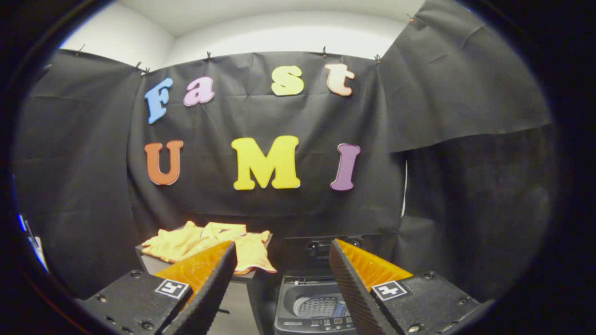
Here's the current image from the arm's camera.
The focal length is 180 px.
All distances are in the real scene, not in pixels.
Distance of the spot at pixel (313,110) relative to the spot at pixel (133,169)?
about 125.9 centimetres
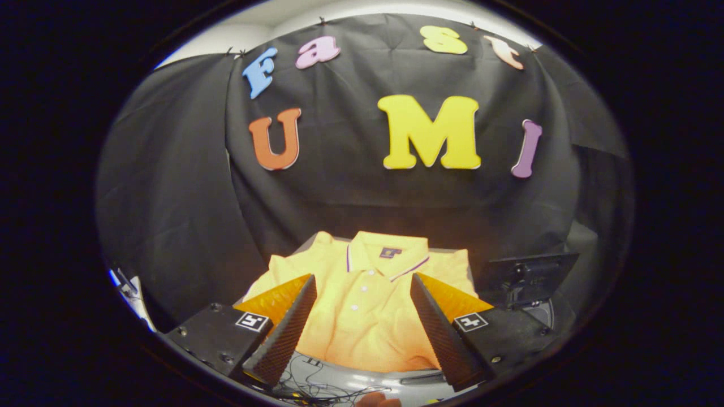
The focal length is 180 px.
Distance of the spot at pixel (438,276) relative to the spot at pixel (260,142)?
about 94.5 centimetres
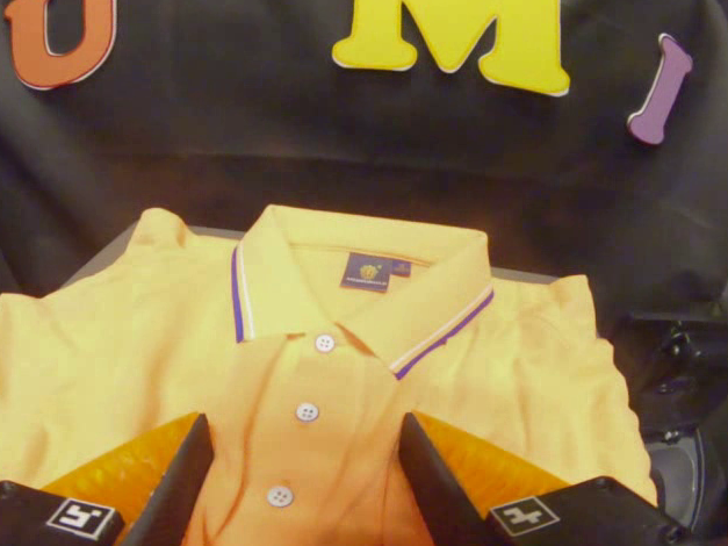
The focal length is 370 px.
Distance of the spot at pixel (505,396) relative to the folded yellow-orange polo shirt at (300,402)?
about 10.0 centimetres
